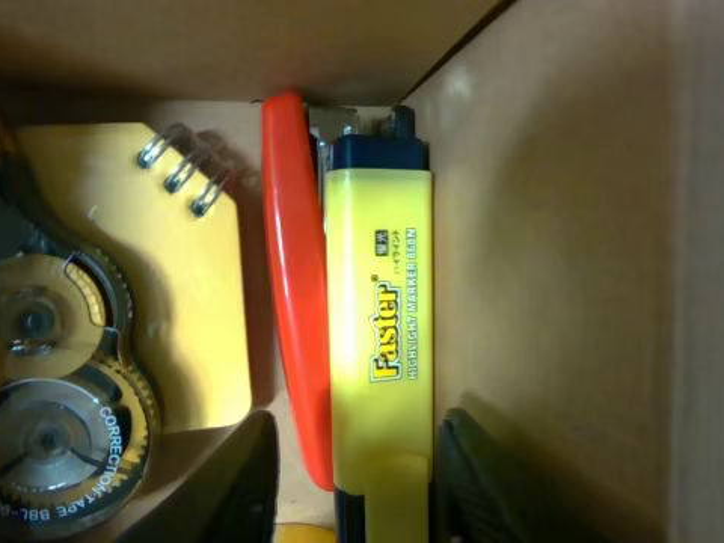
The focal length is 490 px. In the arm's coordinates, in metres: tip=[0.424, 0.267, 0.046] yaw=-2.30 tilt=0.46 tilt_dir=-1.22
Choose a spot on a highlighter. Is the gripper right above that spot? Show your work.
Highlighter: pixel (379, 178)
Where the gripper would land: (333, 416)
Error right in the picture ≈ 0.010 m
Error up in the picture ≈ 0.055 m
Picture right, in the arm's axes = (cos(yaw), sin(yaw)) = (cos(-2.30), sin(-2.30)) = (-0.666, -0.746)
Picture up, in the arm's axes = (-sin(yaw), cos(yaw)) = (0.746, -0.666)
Move = error right × picture right + error up × picture up = 0.010 × (-0.666, -0.746) + 0.055 × (0.746, -0.666) = (0.034, -0.044) m
Target = tip + move = (0.424, 0.267) + (0.034, -0.044) = (0.458, 0.223) m
Distance to move = √(0.034² + (-0.044)²) = 0.056 m
Lined up (within 0.02 m)? 0.056 ≥ 0.02, so no
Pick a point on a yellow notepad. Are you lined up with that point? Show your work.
Yellow notepad: pixel (174, 249)
Where the gripper would land: (333, 416)
Error right in the picture ≈ -0.037 m
Error up in the picture ≈ 0.038 m
Picture right, in the arm's axes = (cos(yaw), sin(yaw)) = (cos(-2.30), sin(-2.30)) = (-0.666, -0.746)
Picture up, in the arm's axes = (-sin(yaw), cos(yaw)) = (0.746, -0.666)
Move = error right × picture right + error up × picture up = -0.037 × (-0.666, -0.746) + 0.038 × (0.746, -0.666) = (0.053, 0.002) m
Target = tip + move = (0.424, 0.267) + (0.053, 0.002) = (0.477, 0.269) m
Distance to move = √(0.053² + 0.002²) = 0.053 m
Lined up (within 0.02 m)? 0.053 ≥ 0.02, so no
